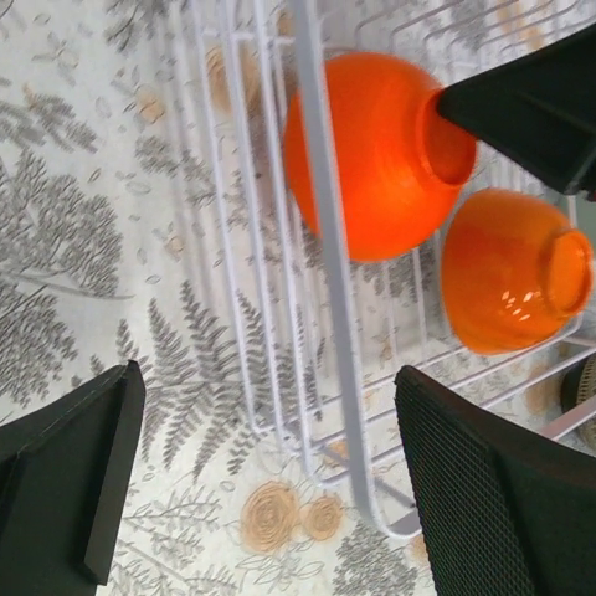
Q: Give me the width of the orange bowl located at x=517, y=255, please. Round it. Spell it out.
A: Ten centimetres
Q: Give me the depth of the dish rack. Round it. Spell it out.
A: Sixteen centimetres
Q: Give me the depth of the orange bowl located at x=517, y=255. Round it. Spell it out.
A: Thirty-three centimetres
